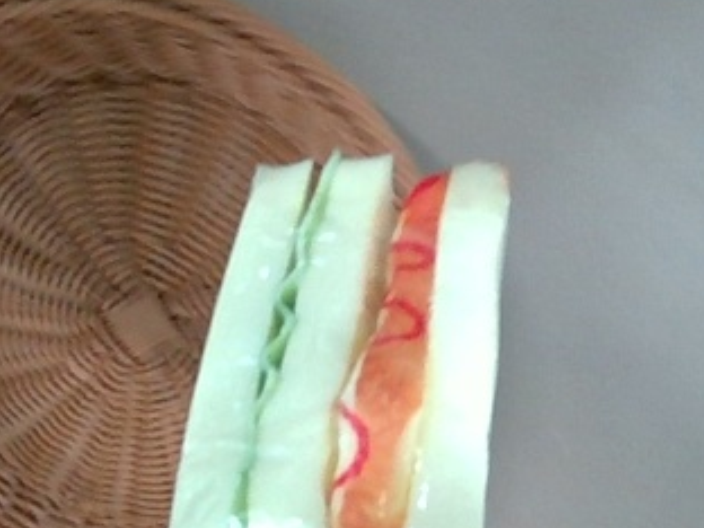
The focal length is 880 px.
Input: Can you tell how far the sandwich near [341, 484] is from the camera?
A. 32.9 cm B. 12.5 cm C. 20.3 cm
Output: B
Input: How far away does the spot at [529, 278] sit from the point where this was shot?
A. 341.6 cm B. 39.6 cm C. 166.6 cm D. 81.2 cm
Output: B
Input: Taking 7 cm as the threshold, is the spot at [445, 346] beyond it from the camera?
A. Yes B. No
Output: A
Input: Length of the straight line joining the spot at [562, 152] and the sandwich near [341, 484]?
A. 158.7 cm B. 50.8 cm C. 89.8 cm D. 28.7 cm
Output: D
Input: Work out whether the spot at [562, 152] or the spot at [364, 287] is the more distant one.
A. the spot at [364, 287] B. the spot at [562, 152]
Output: B
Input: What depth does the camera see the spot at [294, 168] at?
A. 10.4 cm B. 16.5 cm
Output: B
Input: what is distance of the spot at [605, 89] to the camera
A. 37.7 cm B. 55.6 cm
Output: A
